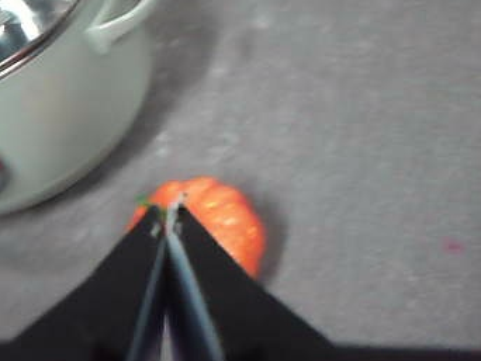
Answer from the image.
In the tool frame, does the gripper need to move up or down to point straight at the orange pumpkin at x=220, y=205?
down
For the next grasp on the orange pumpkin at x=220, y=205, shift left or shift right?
right
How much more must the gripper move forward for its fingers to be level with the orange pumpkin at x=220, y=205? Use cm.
about 20.6 centimetres
